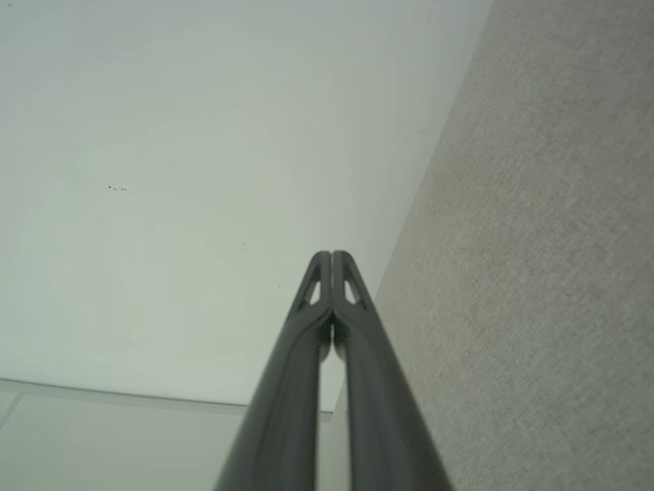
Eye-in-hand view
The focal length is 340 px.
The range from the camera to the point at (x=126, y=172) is 48.9 centimeters.
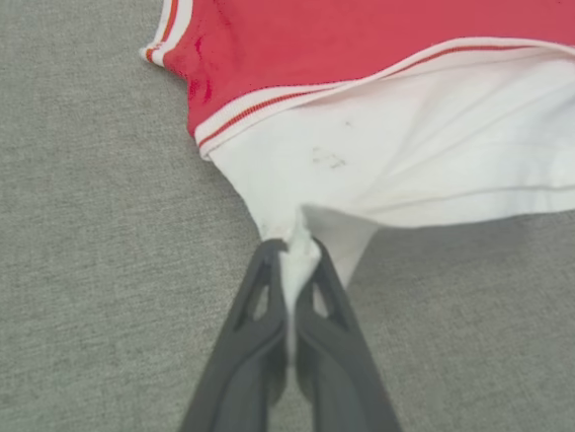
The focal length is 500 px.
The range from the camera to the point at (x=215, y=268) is 18.4 centimeters.
